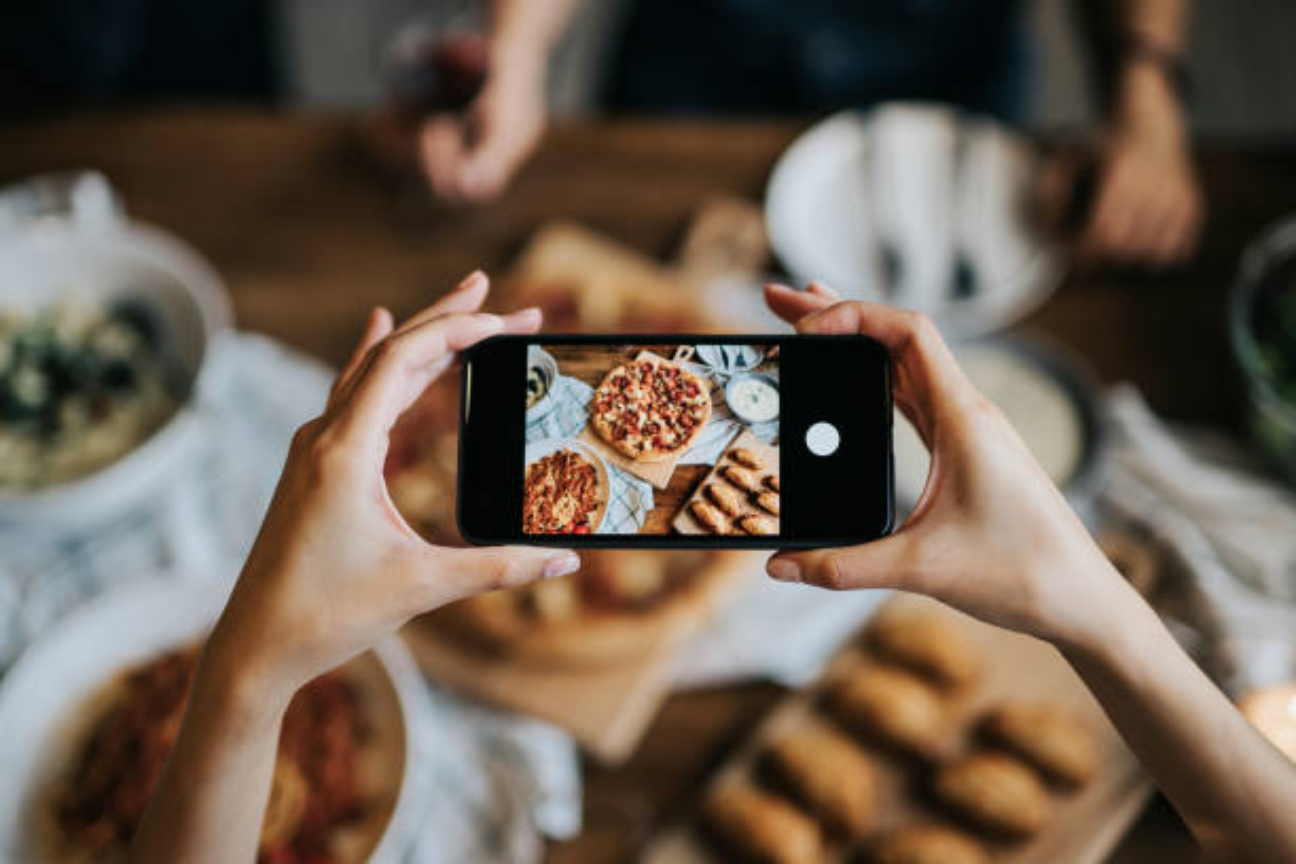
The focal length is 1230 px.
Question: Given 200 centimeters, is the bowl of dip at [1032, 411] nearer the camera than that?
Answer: yes

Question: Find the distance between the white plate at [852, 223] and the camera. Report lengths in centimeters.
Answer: about 111.9 centimeters

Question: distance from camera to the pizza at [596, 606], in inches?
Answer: about 38.6 inches

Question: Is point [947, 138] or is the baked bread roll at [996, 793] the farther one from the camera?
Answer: point [947, 138]

